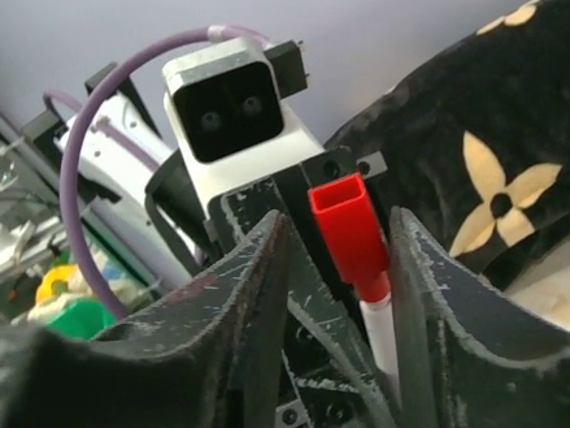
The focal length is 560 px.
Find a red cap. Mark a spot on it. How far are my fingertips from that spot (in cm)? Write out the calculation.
Where the fingertips would meet: at (341, 221), depth ~ 14.9 cm
Red cap: at (342, 207), depth ~ 13.0 cm
Forward = object depth - fingertip depth = 13.0 - 14.9 = -1.9 cm
Right of the fingertips ~ 0.1 cm
Down from the fingertips ~ -0.6 cm
Total distance = sqrt(forward**2 + right**2 + down**2) = sqrt((-1.9)**2 + 0.1**2 + (-0.6)**2) = 2.0 cm
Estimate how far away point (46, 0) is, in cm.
71.4
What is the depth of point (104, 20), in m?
0.736
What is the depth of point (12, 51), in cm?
73.6
